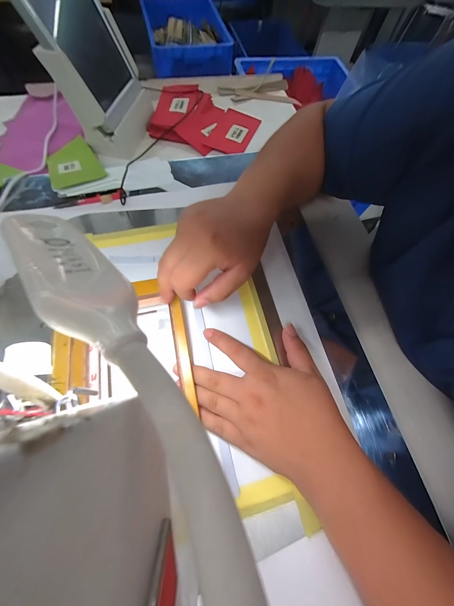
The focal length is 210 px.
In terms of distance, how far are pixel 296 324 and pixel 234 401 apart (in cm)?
12.6

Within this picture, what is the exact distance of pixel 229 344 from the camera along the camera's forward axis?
0.755ft

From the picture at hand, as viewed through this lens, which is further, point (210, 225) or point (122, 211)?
point (122, 211)

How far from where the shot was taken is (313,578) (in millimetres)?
211

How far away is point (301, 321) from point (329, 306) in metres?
0.156

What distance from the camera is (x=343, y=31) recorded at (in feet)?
4.286

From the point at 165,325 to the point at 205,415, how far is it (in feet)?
0.370

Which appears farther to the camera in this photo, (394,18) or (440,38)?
(394,18)

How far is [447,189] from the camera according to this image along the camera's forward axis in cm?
17.8

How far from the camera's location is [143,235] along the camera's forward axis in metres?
0.309

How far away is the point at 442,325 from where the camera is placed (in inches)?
8.45

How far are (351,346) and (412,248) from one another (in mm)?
196

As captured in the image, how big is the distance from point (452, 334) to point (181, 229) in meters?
0.284

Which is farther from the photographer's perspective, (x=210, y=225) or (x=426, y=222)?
(x=426, y=222)

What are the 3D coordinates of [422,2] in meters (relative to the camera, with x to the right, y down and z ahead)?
(1.314, -2.024, 1.357)

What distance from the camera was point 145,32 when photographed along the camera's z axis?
1.040 meters

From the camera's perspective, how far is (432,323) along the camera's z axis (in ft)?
0.741

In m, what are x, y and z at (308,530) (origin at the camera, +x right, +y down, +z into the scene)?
(0.077, 0.213, 0.198)

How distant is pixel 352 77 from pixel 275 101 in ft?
0.608

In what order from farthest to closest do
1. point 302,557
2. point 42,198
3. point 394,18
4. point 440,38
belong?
point 394,18
point 440,38
point 42,198
point 302,557

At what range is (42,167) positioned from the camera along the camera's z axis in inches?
13.97

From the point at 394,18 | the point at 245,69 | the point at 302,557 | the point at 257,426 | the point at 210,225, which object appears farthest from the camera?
the point at 394,18

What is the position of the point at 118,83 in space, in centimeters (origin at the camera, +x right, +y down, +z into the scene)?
(-20.0, -40.6, 38.1)
